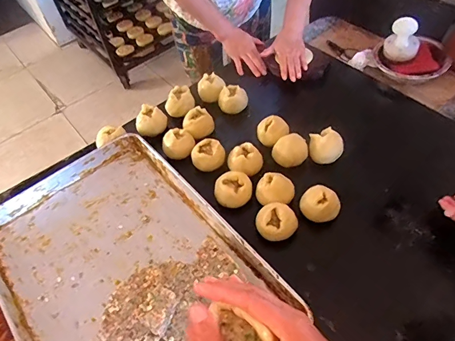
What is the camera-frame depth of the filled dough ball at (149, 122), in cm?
93.8
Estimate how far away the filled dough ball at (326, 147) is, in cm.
83.1
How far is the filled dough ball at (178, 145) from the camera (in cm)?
88.6
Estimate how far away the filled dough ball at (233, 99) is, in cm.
97.9
